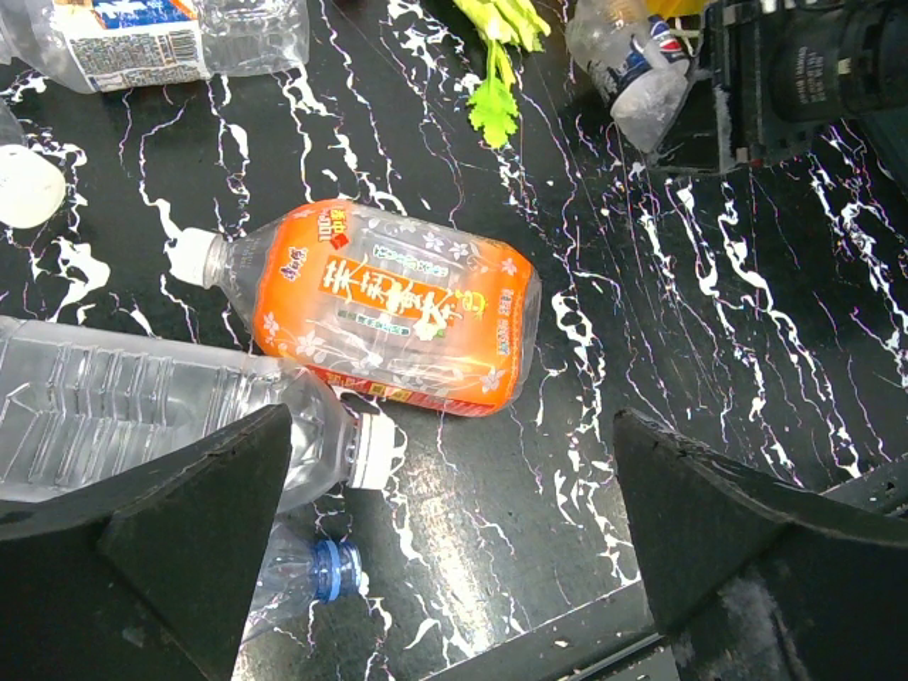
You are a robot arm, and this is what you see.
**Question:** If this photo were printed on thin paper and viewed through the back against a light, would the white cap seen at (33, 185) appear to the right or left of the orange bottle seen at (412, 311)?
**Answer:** right

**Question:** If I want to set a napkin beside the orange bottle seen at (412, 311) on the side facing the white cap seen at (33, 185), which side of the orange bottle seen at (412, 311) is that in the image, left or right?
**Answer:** left

